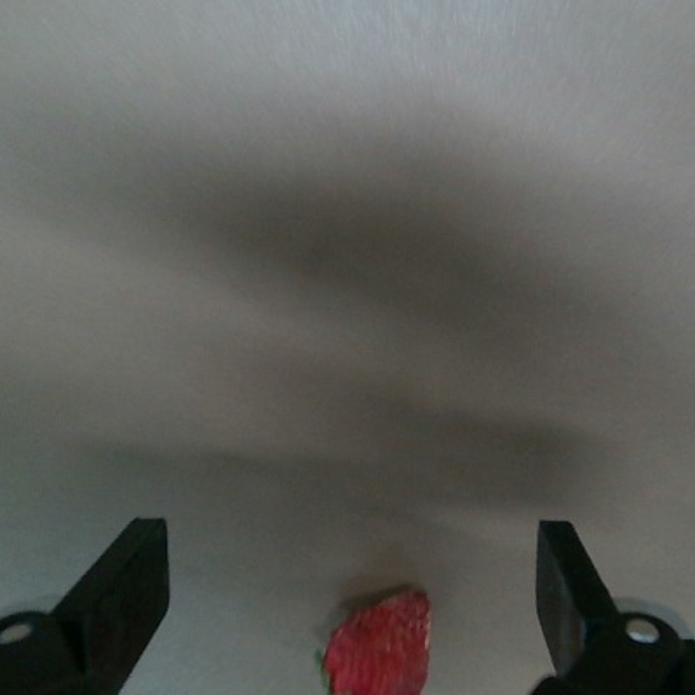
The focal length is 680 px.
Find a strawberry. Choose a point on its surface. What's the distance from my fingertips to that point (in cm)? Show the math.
Where the fingertips would meet: pixel (353, 539), depth ≈ 16.4 cm
Strawberry: pixel (377, 655), depth ≈ 19.1 cm
Ahead = object depth - fingertip depth = 19.1 - 16.4 = 2.7 cm
Right of the fingertips ≈ 0.5 cm
Down from the fingertips ≈ 4.4 cm
Distance = sqrt(ahead^2 + right^2 + down^2) = sqrt(2.7^2 + 0.5^2 + 4.4^2) = 5.2 cm
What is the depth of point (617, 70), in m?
0.162
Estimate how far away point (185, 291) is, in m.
0.176
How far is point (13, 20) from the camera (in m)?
0.155
